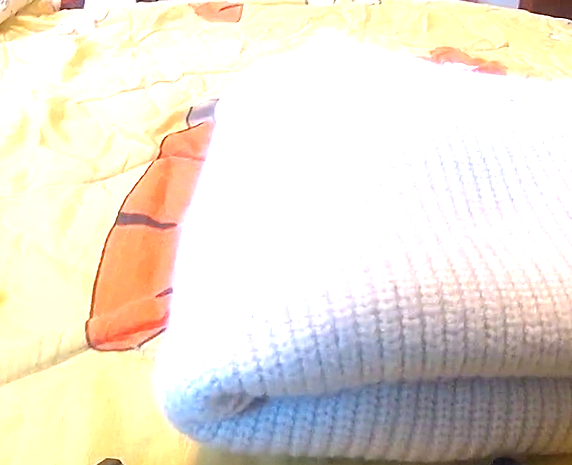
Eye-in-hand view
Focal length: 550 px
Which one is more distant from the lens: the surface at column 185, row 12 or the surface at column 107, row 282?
the surface at column 185, row 12

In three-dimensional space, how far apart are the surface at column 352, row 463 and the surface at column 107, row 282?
12.0 cm

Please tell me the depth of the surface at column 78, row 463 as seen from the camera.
14.2 cm

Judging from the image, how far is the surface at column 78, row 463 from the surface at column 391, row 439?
9.1 cm

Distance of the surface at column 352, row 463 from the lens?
14.2 cm

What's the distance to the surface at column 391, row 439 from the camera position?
12.7 cm

